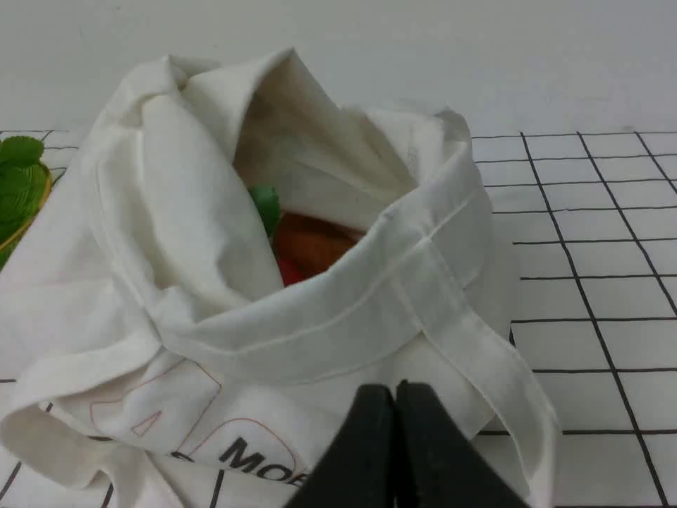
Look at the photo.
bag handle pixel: <472, 339>
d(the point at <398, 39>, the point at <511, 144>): 12.9 cm
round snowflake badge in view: false
